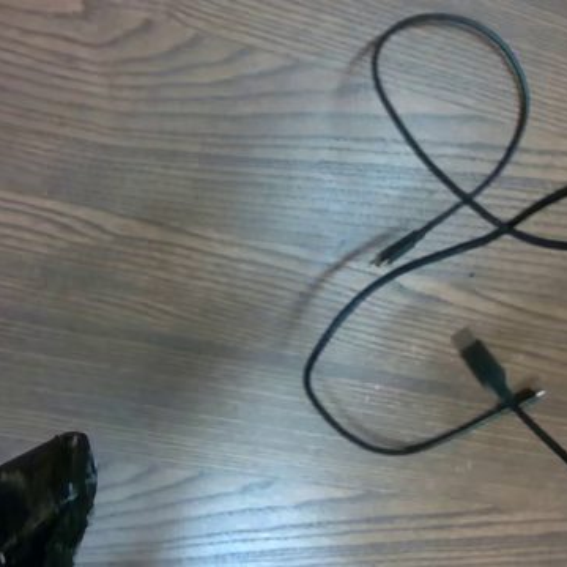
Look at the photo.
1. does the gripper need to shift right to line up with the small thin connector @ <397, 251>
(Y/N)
Y
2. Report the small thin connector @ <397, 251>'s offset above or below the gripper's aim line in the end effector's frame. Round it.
0.06 metres down
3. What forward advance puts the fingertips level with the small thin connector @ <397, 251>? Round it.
about 0.26 metres
